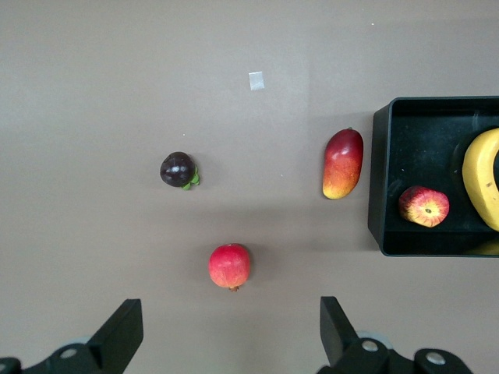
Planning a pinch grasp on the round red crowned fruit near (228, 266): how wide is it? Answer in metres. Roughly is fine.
0.08 m
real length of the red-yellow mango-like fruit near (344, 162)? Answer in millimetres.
115 mm
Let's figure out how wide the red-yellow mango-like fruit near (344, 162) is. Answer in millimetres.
60 mm
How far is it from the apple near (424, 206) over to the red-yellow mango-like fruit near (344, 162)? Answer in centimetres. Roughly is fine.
15 cm
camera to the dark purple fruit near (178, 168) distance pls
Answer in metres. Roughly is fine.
0.51 m
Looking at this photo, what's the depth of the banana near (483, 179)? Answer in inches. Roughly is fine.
19 in
